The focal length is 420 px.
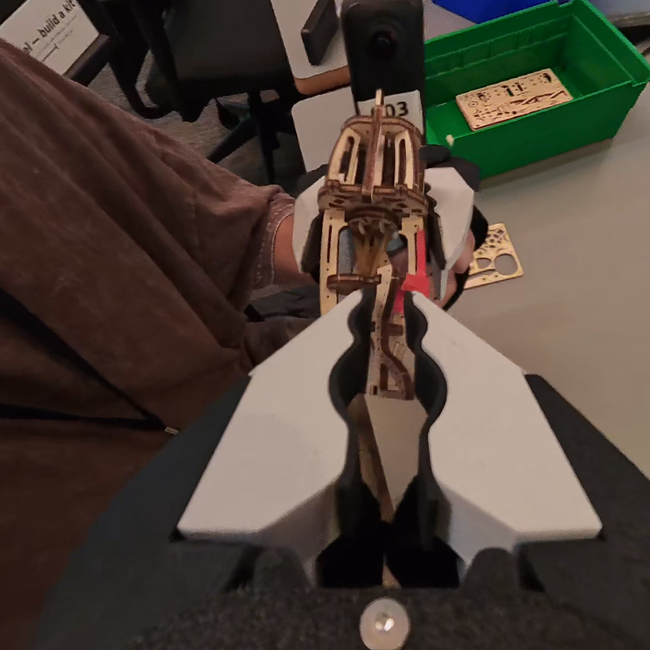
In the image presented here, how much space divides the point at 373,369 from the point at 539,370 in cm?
38.9

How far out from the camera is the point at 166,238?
16.39 inches

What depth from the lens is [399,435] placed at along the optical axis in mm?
475

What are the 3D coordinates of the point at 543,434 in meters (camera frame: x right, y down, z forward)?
(0.042, 0.021, 0.073)

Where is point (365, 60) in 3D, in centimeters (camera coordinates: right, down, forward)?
(2.7, -15.3, 24.6)

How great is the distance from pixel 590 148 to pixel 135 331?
25.85 inches

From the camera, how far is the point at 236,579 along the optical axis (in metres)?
0.060

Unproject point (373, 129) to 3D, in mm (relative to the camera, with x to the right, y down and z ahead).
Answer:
(20, -74, 160)

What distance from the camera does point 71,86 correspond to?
374mm

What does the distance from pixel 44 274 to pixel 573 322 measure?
521 mm

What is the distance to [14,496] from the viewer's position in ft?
0.900

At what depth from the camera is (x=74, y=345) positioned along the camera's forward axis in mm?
330

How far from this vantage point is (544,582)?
0.052 meters

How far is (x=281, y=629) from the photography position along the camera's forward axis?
4.9 cm

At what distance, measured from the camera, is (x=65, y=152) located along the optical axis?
35.6 centimetres
